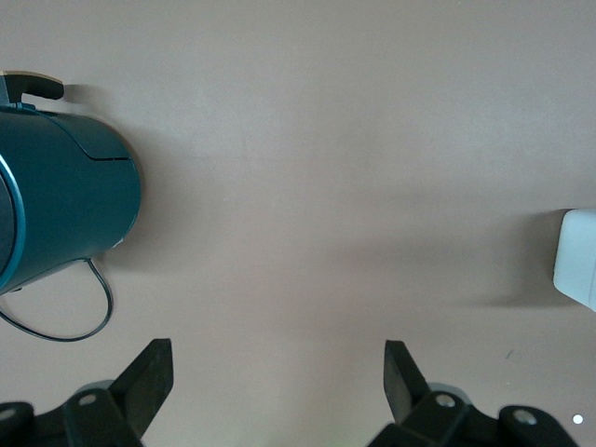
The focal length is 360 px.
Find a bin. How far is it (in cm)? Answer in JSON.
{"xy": [577, 263], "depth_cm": 54.5}
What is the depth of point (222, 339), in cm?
64.7
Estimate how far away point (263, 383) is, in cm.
66.2
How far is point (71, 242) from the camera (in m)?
0.44
